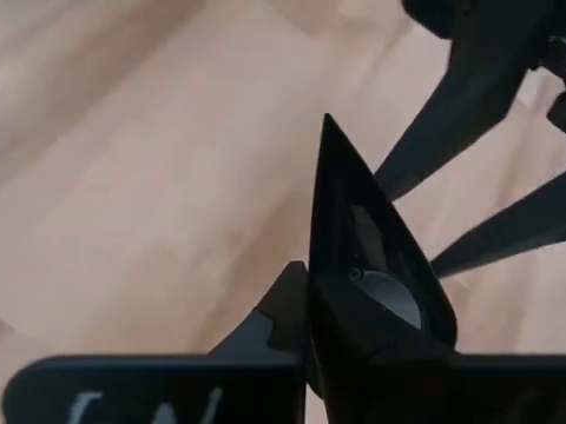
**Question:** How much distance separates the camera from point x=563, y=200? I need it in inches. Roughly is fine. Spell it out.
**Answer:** four inches

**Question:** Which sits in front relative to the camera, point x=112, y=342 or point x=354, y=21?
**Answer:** point x=112, y=342

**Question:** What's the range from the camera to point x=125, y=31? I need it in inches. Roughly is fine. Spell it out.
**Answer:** eight inches

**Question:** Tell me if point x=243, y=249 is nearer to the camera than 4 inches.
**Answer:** no

